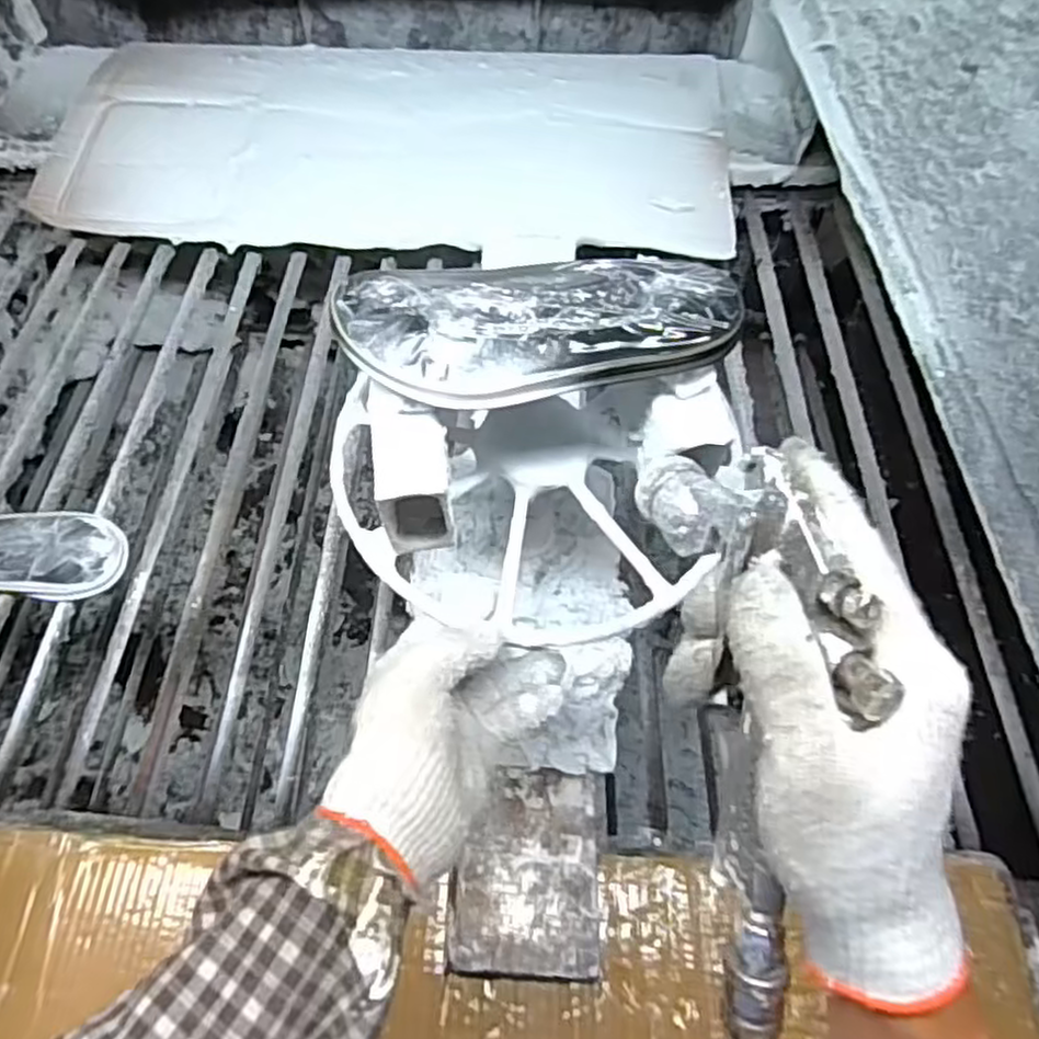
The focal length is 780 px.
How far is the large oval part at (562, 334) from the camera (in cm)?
45.5
